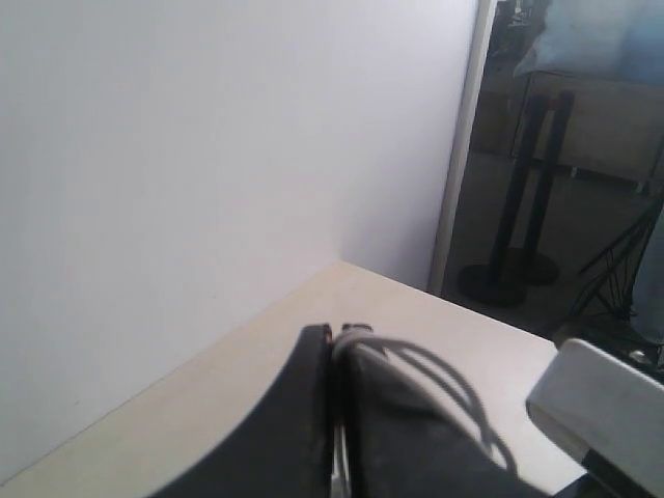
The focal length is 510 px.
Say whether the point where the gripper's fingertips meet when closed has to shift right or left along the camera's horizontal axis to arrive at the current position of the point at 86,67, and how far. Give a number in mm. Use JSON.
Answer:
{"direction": "left", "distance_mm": 228}

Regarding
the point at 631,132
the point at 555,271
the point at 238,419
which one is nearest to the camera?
the point at 238,419

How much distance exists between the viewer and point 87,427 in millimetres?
609

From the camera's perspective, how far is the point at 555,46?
11.325 ft

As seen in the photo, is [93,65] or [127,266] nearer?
[93,65]

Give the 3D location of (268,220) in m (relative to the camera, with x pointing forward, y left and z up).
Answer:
(0.790, 0.096, 0.008)

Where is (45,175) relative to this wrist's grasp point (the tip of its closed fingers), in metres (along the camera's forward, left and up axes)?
(0.355, 0.264, 0.078)

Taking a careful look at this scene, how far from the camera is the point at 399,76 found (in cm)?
103.0

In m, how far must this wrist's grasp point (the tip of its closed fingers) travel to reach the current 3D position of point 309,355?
0.023

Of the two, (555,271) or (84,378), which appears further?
(555,271)

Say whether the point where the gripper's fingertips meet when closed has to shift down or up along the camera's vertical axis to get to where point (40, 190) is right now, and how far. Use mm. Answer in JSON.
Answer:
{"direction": "up", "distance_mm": 64}

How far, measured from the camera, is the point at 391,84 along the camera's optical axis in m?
1.010

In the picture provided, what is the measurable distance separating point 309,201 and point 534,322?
1.640 meters

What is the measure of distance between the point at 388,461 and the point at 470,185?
12.441 ft

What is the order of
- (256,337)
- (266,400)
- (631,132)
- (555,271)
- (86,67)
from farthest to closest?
(631,132) > (555,271) > (256,337) > (86,67) > (266,400)

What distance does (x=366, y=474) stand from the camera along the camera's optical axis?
2.49 inches

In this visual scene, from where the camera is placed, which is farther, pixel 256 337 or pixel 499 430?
pixel 256 337

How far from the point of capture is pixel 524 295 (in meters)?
2.342

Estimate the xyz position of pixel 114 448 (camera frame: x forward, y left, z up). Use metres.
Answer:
(0.585, 0.244, -0.253)

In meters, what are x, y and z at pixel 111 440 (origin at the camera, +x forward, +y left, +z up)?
(0.595, 0.252, -0.248)

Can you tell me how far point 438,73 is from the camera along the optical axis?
46.79 inches

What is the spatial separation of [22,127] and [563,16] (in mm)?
3674

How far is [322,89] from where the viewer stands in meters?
0.811

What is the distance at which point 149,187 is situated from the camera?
57.9cm

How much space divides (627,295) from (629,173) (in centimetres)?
162.4

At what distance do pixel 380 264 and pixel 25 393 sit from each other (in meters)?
0.831

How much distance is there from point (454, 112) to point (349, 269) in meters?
0.603
